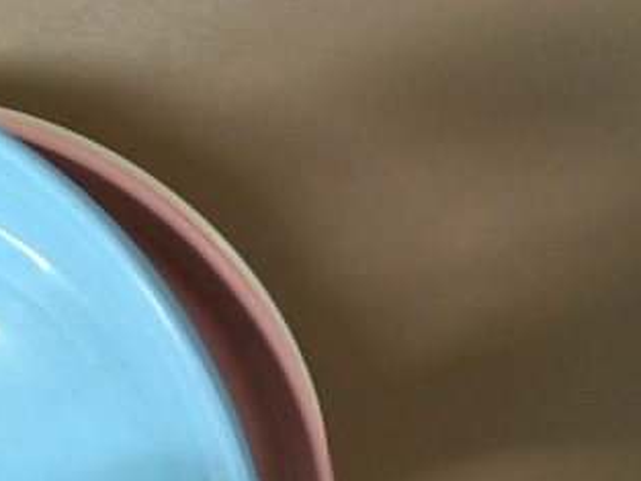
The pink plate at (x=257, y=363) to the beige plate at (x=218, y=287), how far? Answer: 23 millimetres
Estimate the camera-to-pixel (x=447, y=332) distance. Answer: 214 millimetres
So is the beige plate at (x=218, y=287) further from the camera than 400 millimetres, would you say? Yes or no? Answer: no
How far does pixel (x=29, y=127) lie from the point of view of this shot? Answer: 197 millimetres
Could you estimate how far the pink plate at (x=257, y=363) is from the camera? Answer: 209 millimetres
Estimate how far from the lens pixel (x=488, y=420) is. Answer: 220 millimetres
